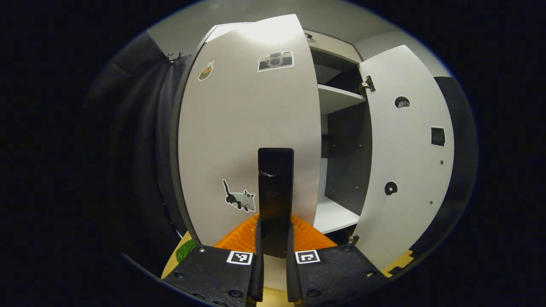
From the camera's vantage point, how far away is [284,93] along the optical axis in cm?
13.7

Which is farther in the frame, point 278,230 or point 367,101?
point 367,101

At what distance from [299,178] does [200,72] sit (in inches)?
9.23

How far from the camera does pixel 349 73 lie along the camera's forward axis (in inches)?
7.34

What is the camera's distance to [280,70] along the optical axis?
0.13m

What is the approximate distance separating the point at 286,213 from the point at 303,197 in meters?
0.04

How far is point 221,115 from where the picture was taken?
0.517 feet

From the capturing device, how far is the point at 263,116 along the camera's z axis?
0.15 m

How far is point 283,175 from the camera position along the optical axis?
0.11 m

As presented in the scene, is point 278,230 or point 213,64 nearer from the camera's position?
point 278,230

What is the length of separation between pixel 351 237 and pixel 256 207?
20.6cm

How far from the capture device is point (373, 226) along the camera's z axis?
0.15m

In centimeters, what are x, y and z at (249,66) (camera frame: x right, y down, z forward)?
(-3.0, -13.7, 14.4)

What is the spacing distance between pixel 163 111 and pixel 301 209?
685 millimetres

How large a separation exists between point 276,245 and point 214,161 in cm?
13.5

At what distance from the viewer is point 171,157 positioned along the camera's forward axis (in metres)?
0.16

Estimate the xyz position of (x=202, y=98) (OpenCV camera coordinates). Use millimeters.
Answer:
(-100, -94, 160)

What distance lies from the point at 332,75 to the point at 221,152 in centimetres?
28.7

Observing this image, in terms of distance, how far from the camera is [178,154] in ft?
0.55

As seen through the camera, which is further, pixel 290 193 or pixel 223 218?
pixel 223 218

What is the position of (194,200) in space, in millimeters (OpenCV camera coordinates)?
(-122, 79, 179)
